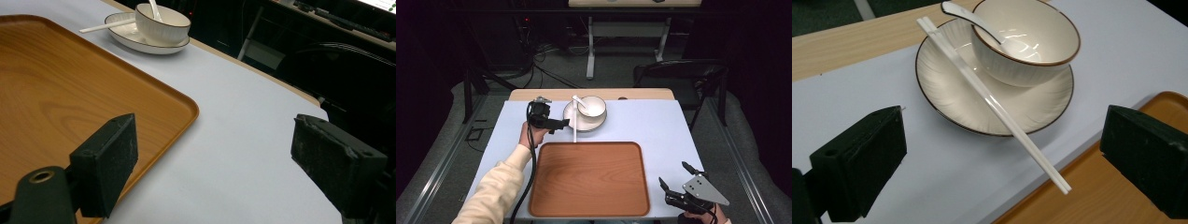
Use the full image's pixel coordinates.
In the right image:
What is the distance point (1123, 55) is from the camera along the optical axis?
0.32 metres

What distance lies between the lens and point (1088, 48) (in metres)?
0.32

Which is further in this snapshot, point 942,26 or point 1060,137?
point 942,26

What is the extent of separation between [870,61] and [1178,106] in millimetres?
412

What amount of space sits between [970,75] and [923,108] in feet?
0.21

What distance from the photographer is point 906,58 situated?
0.847 feet

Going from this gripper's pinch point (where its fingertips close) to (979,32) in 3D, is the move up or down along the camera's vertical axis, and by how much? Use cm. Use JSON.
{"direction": "up", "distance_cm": 8.0}

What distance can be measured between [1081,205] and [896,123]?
186mm

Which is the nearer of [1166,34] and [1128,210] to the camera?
[1128,210]

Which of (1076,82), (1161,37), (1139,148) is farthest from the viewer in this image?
(1161,37)

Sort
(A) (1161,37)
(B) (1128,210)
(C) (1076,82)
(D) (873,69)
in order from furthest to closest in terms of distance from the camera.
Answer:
1. (A) (1161,37)
2. (C) (1076,82)
3. (D) (873,69)
4. (B) (1128,210)

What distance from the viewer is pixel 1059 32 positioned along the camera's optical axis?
22.9cm

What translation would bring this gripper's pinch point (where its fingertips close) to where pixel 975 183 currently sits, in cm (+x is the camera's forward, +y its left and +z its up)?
(7.9, 2.4, -6.5)

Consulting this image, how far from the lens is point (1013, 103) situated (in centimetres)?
23.7

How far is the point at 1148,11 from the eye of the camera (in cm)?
40.7

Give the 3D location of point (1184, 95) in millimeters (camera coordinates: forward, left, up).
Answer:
(297, -287, 24)

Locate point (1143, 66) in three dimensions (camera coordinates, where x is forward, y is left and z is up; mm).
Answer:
(317, -242, 72)

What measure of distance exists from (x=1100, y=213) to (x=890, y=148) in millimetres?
200

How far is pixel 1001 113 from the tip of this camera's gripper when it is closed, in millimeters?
81

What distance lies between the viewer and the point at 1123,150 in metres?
0.08

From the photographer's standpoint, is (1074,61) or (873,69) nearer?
(873,69)

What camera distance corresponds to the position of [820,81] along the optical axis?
0.22 metres

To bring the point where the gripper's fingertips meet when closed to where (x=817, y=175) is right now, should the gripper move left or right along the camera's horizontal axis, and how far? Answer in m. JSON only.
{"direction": "left", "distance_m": 0.058}

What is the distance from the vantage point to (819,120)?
19.9cm

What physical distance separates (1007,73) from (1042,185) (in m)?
0.11

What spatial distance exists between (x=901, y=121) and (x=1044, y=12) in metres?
0.22

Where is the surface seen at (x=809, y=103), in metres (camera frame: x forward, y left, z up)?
(0.205, 0.185, 0.008)
